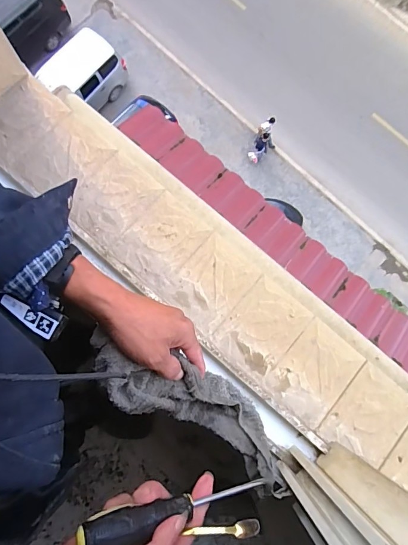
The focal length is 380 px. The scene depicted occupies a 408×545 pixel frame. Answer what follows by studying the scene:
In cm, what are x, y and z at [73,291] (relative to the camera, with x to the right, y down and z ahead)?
(-13.3, 1.9, 38.3)

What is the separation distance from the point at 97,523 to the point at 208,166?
122.8 centimetres

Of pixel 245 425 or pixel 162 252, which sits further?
pixel 162 252

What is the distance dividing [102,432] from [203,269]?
0.880 metres

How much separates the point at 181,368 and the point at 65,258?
0.185 metres

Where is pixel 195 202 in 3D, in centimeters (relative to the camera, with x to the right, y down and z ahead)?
(-1.4, -11.5, 62.7)

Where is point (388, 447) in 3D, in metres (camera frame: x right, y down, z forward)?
(0.261, 0.248, 0.535)

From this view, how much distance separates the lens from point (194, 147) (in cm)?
140.1

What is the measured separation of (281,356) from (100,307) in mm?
286

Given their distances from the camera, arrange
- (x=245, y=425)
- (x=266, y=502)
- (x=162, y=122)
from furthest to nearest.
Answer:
(x=162, y=122) > (x=266, y=502) > (x=245, y=425)

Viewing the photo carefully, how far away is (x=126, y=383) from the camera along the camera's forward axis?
43.7cm

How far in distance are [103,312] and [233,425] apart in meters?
0.231

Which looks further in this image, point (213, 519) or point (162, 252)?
point (213, 519)

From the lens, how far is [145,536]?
0.321m

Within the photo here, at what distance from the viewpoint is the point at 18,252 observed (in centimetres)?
35.0

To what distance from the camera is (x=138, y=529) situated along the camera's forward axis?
0.321 meters

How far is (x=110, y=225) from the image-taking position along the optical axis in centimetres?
57.3

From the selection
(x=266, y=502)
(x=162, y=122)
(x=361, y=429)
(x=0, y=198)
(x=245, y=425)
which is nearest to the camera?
(x=0, y=198)

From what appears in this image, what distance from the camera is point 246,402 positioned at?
491 millimetres

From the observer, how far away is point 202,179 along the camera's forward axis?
4.497 feet

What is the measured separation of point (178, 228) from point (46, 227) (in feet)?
0.816

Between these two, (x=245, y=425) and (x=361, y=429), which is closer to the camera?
(x=245, y=425)

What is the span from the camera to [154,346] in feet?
1.307
